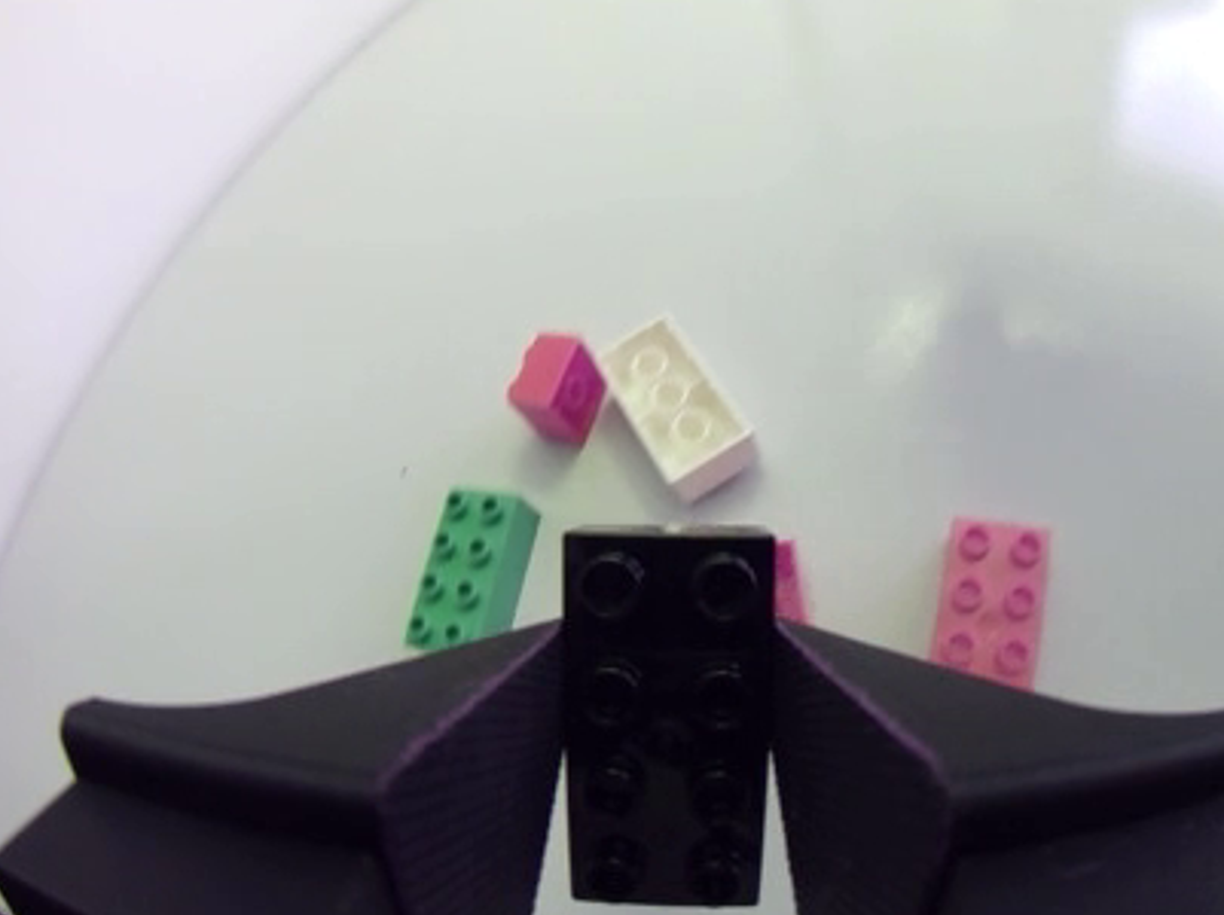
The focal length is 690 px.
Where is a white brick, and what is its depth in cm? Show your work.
Location: (679, 410)
Edge pixels: (637, 436), (713, 385)
Apparent size = sqrt((713 - 637)^2 + (436 - 385)^2) = 92 px
Physical size: about 3.1 cm
Distance from the camera = focal length * physical size / apparent size = 690 * 3.1 / 92 = 23.2 cm
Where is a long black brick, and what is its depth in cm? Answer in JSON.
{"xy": [669, 721], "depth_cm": 9.5}
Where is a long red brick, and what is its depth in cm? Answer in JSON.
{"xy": [996, 599], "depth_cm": 17.4}
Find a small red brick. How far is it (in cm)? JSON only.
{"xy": [557, 385], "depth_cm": 24.3}
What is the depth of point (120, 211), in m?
0.453
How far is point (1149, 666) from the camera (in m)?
0.166
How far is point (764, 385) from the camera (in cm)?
25.3
